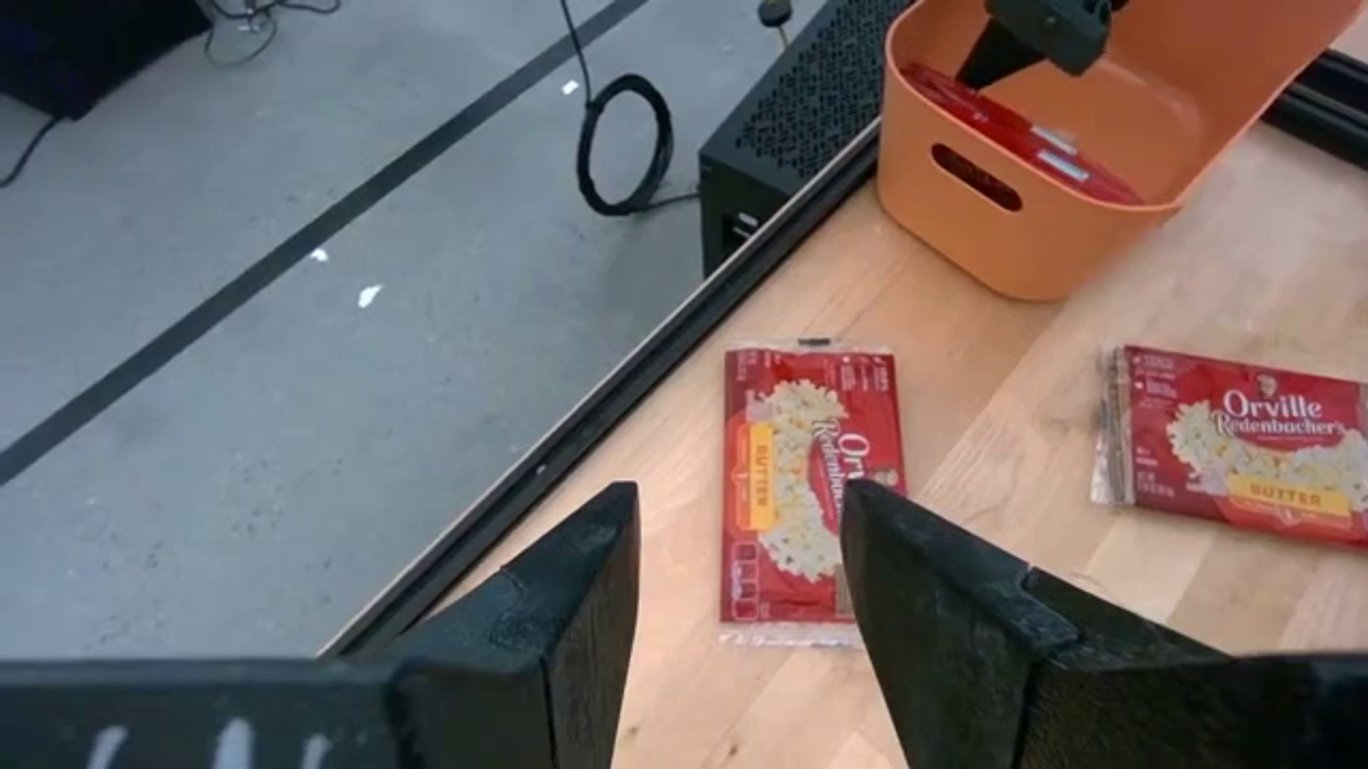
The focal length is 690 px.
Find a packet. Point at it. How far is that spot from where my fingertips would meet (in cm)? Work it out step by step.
Where the fingertips would meet: pixel (753, 512), depth ≈ 11.0 cm
Packet: pixel (815, 434), depth ≈ 39.9 cm
Ahead = object depth − fingertip depth = 39.9 − 11.0 = 28.9 cm
Right of the fingertips ≈ 6.3 cm
Down from the fingertips ≈ 0.6 cm
Straight-line distance = √(ahead² + right² + down²) = √(28.9² + 6.3² + 0.6²) = 29.6 cm
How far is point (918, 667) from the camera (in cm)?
8.1
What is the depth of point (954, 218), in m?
0.424
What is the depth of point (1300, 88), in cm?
49.8
